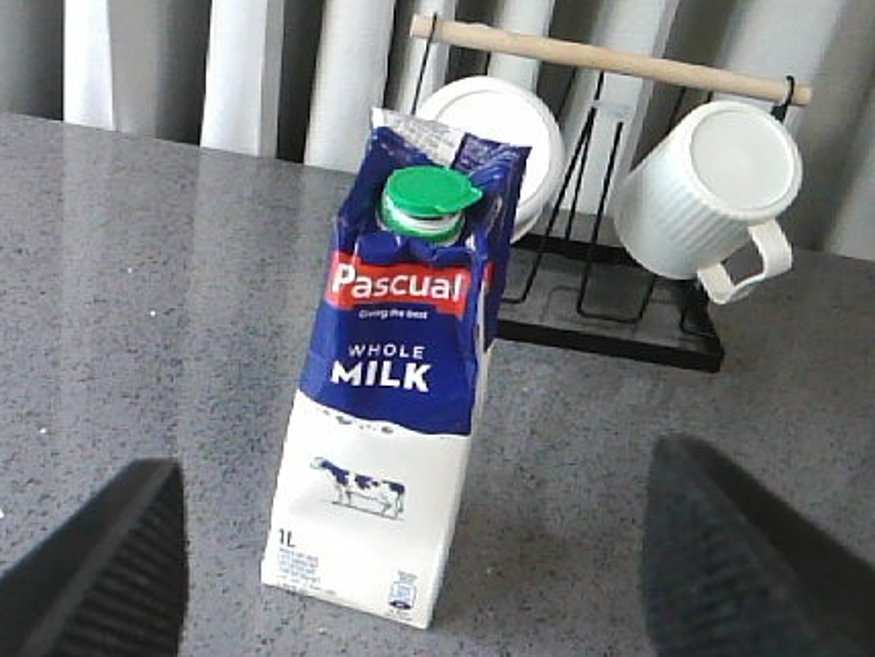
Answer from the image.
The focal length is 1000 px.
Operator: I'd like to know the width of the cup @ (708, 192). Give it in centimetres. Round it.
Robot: A gripper closing on the cup @ (708, 192) needs an opening of about 11 centimeters.
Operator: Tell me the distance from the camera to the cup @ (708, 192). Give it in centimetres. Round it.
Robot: The depth of the cup @ (708, 192) is 56 centimeters.
